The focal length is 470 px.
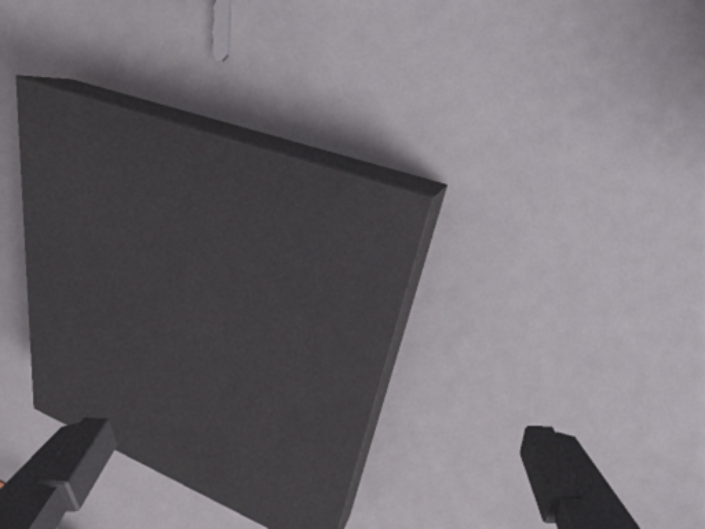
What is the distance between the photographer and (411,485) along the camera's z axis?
244mm

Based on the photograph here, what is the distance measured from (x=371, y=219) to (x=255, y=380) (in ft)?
0.320

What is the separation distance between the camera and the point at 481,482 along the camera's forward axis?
0.229 metres

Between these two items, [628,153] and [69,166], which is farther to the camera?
[69,166]

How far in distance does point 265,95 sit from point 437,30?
78mm

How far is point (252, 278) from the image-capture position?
201mm

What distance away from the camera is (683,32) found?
6.02 inches

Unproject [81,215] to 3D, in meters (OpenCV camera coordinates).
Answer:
(-0.129, -0.023, 0.224)

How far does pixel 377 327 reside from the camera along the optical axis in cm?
18.8

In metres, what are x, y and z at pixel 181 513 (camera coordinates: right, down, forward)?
(-0.115, 0.167, 0.315)

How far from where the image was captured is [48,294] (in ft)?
0.815

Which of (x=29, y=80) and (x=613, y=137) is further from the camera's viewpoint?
(x=29, y=80)

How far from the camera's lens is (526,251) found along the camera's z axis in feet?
0.622

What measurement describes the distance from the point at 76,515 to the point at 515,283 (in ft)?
1.223

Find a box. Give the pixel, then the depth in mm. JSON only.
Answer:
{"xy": [216, 295], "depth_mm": 211}

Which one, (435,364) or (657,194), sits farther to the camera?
(435,364)

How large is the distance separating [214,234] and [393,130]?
0.088 metres

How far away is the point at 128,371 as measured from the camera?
0.245 metres
